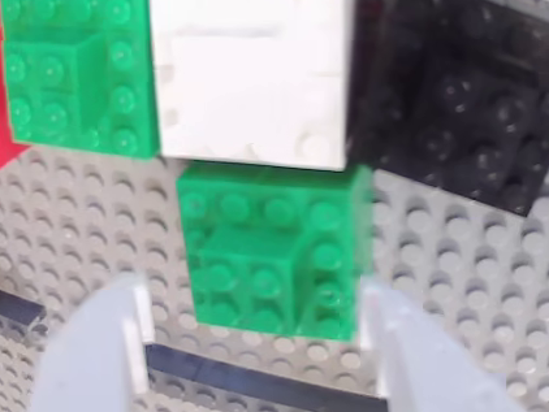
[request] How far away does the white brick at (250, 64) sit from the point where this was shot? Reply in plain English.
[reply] Estimated at 109 millimetres.
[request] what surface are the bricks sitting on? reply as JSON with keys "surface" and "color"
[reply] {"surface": "studded baseplate", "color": "grey"}
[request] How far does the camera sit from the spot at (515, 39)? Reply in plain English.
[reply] 98 millimetres from the camera.
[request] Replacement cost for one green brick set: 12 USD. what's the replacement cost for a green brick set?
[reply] It costs 12 USD.
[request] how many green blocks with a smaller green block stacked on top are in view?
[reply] There are two of them.
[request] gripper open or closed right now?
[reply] The gripper is open, with its fingers spread apart.
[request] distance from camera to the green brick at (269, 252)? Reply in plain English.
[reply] The green brick at (269, 252) sits about 117 millimetres away.
